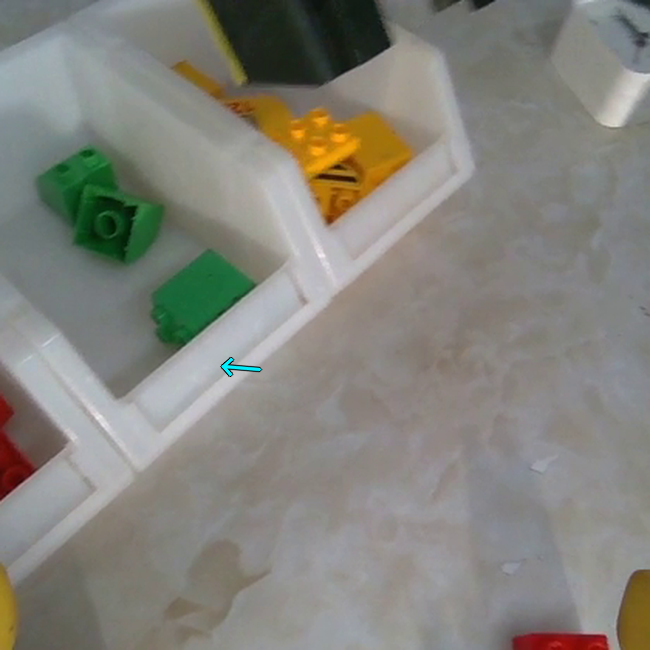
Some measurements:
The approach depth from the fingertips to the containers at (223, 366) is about 7in.
